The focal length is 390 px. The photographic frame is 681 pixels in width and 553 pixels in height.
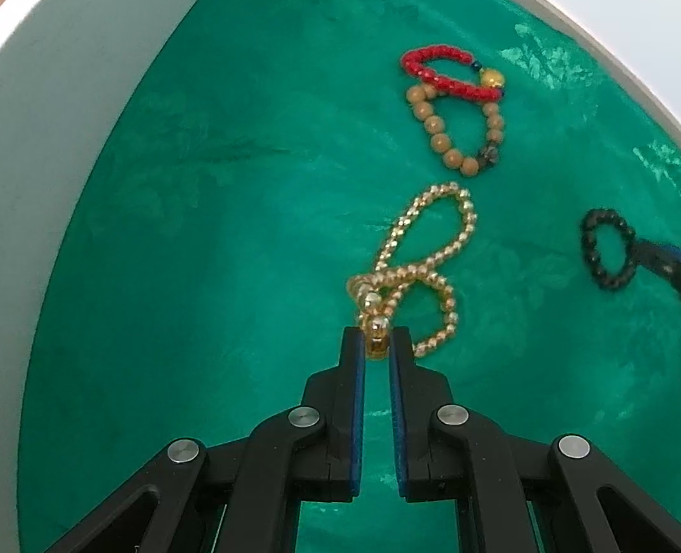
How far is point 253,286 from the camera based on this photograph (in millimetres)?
169

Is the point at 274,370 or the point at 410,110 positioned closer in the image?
the point at 274,370

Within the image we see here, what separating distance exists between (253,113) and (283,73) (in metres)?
0.033

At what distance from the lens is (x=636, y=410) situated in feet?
0.775

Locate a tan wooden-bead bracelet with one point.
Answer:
[443, 132]

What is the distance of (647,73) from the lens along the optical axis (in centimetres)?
25.6

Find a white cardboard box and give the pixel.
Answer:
[26, 86]

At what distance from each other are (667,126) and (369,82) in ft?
1.109

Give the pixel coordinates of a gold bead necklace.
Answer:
[422, 263]

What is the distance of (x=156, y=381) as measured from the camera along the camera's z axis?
0.148 meters

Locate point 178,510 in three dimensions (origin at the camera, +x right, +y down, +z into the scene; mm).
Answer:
(-26, 38, 51)

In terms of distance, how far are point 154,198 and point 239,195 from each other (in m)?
0.040

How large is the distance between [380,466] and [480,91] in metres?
0.230

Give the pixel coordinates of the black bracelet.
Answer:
(605, 247)

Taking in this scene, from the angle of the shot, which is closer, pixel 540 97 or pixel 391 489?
pixel 391 489

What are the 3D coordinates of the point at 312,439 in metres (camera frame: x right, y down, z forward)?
(-0.006, 0.031, 0.071)

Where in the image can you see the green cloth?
[224,213]

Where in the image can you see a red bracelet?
(450, 72)

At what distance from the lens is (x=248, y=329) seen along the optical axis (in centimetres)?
16.5

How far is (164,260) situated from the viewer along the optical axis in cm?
15.8

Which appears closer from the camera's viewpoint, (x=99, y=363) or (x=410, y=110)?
(x=99, y=363)

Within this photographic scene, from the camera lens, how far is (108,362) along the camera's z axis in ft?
0.467

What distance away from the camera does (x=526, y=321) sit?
214 millimetres
